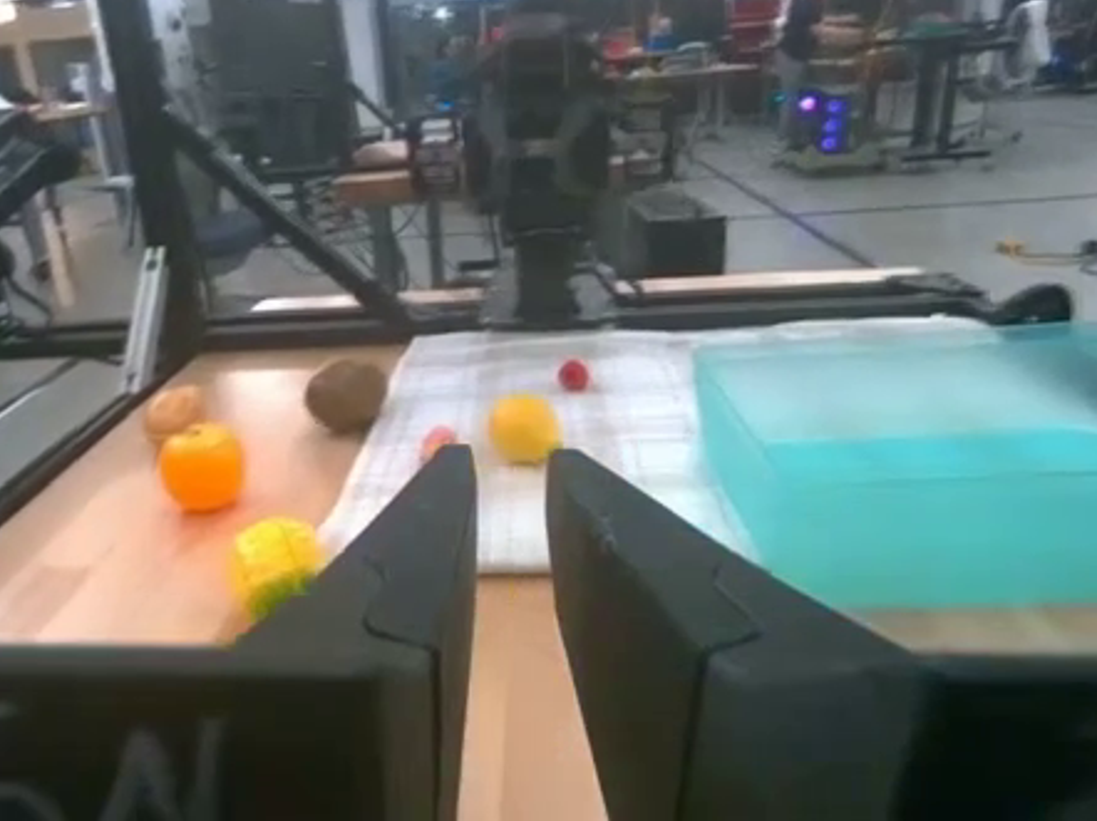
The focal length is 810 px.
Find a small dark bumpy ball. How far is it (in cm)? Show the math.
Pixel: (348, 385)
Opposite edges: (306, 396), (385, 396)
Size in the image = 385 − 306 = 79 px
Real size ≈ 5.9 cm
Depth = focal length × real size / size in the image = 810 × 5.9 / 79 = 60.5 cm
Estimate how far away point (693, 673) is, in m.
0.063
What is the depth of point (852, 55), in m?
4.885
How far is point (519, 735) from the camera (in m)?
0.316
